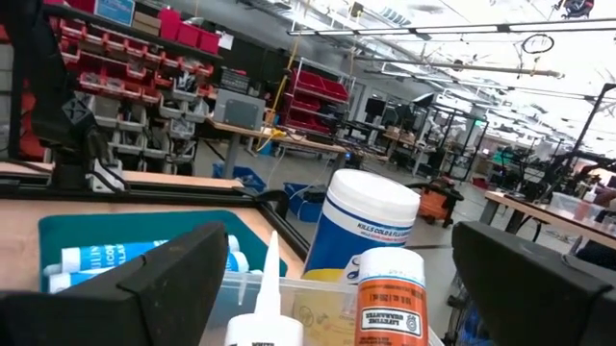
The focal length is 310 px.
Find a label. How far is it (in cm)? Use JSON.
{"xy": [392, 307], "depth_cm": 19.2}
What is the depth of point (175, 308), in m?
0.07
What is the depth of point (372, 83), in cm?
549.0
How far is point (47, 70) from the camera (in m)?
0.44
